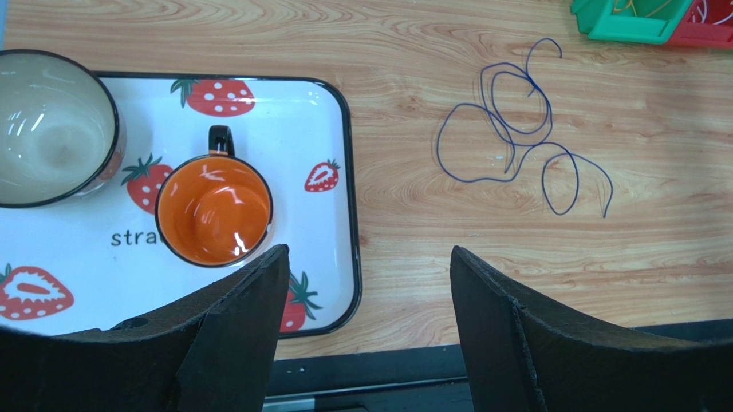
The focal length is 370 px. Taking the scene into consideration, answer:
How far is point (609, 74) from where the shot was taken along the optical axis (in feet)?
1.669

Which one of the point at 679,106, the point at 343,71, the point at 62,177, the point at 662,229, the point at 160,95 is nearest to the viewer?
the point at 62,177

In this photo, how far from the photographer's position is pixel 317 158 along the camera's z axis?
1.307 ft

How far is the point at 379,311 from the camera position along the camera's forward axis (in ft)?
1.280

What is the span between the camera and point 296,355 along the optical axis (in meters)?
0.366

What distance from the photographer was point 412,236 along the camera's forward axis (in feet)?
1.348

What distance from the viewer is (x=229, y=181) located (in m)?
0.345

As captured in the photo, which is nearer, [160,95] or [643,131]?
[160,95]

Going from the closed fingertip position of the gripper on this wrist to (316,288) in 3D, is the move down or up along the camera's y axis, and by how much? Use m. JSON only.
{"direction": "down", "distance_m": 0.061}

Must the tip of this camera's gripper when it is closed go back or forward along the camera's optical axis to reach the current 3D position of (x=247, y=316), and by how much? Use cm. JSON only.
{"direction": "back", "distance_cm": 5.2}

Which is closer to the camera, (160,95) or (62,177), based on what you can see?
(62,177)

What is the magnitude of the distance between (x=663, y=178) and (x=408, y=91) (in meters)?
0.371

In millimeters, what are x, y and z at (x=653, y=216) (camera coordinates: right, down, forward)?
(371, 9, 484)

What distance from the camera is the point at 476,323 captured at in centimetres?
11.1

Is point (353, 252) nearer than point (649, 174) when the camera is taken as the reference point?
Yes

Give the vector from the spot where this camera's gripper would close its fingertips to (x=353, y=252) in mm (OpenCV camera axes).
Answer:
(-18, 25, 233)

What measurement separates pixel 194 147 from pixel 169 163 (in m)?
0.029

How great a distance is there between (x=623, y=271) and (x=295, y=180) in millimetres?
416

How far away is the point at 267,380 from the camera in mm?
118

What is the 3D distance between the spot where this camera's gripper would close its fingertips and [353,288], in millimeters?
239

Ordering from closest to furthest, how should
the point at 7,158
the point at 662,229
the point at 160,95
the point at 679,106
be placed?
the point at 7,158 → the point at 160,95 → the point at 662,229 → the point at 679,106

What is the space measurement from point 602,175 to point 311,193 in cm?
37.4

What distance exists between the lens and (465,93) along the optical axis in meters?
0.455

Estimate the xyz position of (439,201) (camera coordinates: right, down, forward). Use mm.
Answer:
(77, -9, 425)

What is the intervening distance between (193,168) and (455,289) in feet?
0.804

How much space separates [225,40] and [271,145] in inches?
5.08

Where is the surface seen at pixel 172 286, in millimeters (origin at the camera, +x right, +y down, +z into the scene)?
(-188, 73, 350)
